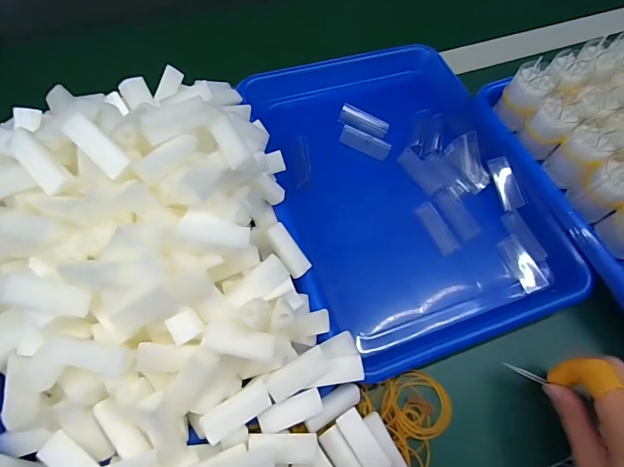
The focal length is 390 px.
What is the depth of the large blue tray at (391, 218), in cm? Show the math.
Opposite edges: (355, 55), (471, 347)
True size ~ 31.5 cm
Size in pixels = sqrt((471 - 355)**2 + (347 - 55)**2) = 314 px
Depth = focal length * true size / size in pixels = 390 * 31.5 / 314 = 39.1 cm
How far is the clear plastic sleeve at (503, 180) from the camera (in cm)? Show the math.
Opposite edges: (495, 158), (516, 209)
True size ~ 5.6 cm
Size in pixels = sqrt((516 - 495)**2 + (209 - 158)**2) = 55 px
Depth = focal length * true size / size in pixels = 390 * 5.6 / 55 = 39.7 cm
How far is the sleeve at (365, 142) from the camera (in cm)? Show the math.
Opposite edges: (341, 133), (389, 154)
True size ~ 5.5 cm
Size in pixels = sqrt((389 - 341)**2 + (154 - 133)**2) = 52 px
Depth = focal length * true size / size in pixels = 390 * 5.5 / 52 = 41.2 cm
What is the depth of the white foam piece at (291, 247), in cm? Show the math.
Opposite edges: (270, 227), (303, 274)
True size ~ 4.7 cm
Size in pixels = sqrt((303 - 270)**2 + (274 - 227)**2) = 57 px
Depth = focal length * true size / size in pixels = 390 * 4.7 / 57 = 32.2 cm
